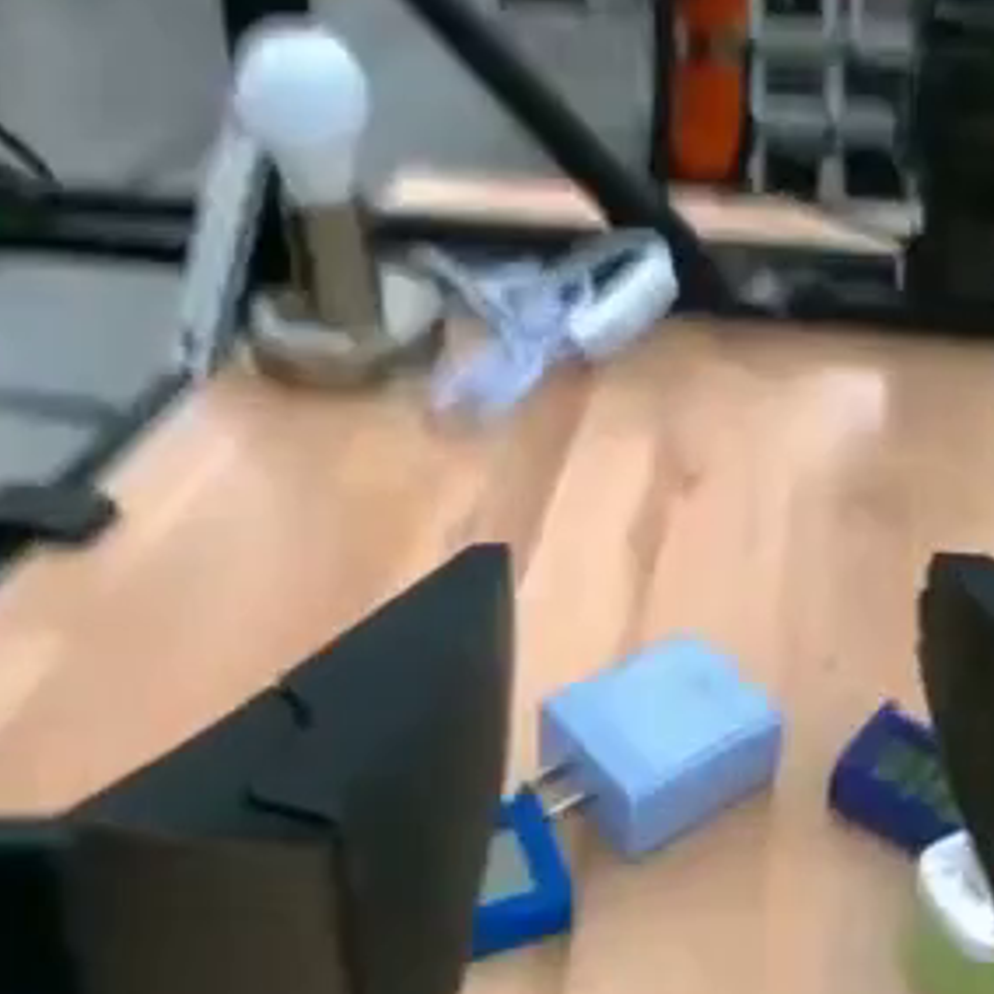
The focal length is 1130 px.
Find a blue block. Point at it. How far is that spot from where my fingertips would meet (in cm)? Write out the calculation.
Where the fingertips would meet: at (713, 587), depth ≈ 10.9 cm
Blue block: at (663, 733), depth ≈ 30.9 cm
Ahead = object depth − fingertip depth = 30.9 − 10.9 = 20.0 cm
Right of the fingertips ≈ 0.6 cm
Down from the fingertips ≈ 7.4 cm
Straight-line distance = √(ahead² + right² + down²) = √(20.0² + 0.6² + 7.4²) = 21.3 cm
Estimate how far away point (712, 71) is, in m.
2.647
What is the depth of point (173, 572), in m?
0.410
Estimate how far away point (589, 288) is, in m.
0.559
